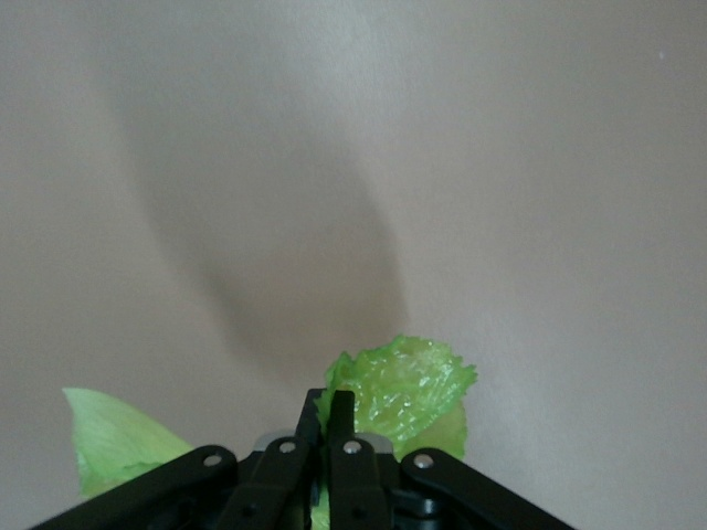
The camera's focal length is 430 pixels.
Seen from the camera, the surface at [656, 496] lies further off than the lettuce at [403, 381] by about 5 inches.
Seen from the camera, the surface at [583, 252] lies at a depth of 11 inches.
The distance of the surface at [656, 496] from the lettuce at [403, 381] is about 10 inches.
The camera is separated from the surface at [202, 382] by 12 inches.
